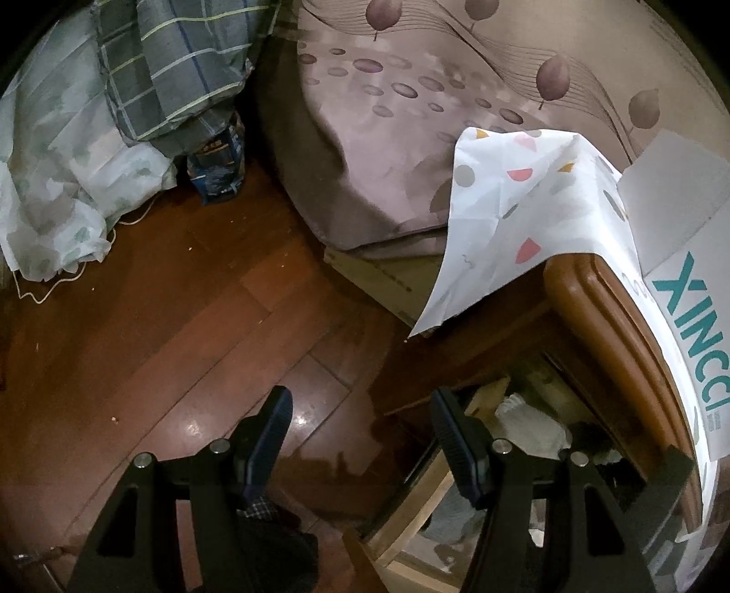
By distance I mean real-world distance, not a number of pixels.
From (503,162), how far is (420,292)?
0.274 m

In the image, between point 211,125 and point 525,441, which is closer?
point 525,441

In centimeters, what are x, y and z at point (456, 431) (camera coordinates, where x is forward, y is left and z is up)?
(8.6, -3.3, -4.0)

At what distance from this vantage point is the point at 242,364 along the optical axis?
0.503 metres

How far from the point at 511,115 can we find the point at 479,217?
203 millimetres

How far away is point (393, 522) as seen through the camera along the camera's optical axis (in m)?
0.184

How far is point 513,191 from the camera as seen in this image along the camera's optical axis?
30.9cm

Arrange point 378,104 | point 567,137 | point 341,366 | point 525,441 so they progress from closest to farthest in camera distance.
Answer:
point 525,441
point 567,137
point 378,104
point 341,366

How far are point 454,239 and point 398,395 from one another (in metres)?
0.264

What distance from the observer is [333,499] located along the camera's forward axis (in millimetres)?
438

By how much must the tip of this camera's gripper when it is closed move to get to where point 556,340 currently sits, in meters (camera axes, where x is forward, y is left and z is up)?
(0.018, -0.127, 0.018)

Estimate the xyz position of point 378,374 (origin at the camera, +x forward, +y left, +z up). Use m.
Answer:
(0.556, -0.036, -0.120)

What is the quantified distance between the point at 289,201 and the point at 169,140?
375mm

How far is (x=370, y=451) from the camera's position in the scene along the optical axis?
19.26 inches

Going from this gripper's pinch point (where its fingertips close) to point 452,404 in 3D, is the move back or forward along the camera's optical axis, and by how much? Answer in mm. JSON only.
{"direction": "back", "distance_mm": 30}

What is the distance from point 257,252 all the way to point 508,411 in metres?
0.590

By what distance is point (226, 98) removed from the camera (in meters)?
0.406

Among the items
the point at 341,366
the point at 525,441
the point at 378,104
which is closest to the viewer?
the point at 525,441

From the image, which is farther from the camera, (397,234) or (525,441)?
(397,234)

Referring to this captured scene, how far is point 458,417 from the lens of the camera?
0.305 feet

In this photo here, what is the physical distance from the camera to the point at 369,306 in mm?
614

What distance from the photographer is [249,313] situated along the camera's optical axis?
0.548m

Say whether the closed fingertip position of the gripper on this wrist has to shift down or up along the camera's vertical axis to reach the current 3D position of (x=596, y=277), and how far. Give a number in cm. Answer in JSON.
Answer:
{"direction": "up", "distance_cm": 5.2}

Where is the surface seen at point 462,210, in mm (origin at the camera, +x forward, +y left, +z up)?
(344, -138, 140)

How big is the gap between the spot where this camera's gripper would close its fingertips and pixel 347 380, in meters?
0.418

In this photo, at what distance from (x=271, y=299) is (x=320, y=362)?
0.168m

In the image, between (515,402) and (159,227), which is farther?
(159,227)
